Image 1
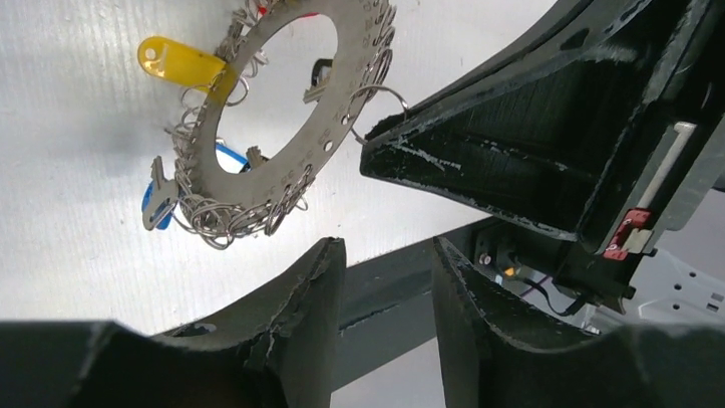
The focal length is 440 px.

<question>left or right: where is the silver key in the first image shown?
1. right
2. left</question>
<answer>2</answer>
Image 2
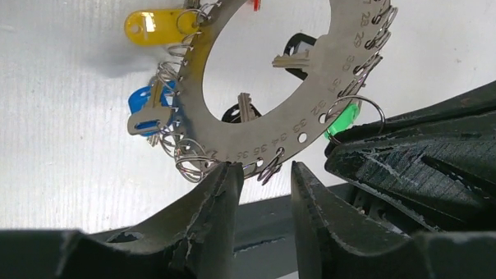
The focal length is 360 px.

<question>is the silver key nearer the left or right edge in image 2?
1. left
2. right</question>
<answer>1</answer>
